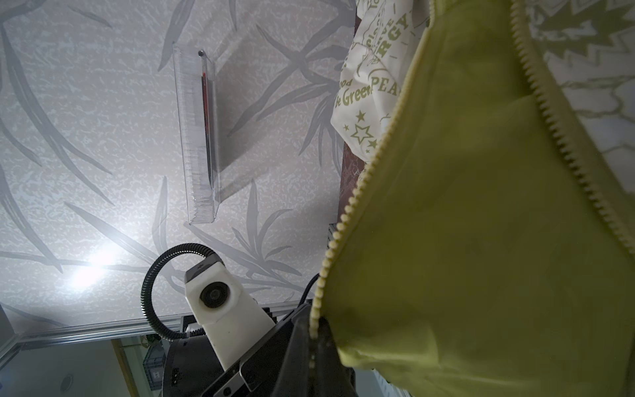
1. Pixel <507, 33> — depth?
about 0.131m
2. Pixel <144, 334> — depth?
about 0.696m
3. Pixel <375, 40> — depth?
about 0.221m
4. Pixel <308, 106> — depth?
about 0.612m
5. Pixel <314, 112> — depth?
about 0.620m
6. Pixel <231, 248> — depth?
about 0.700m
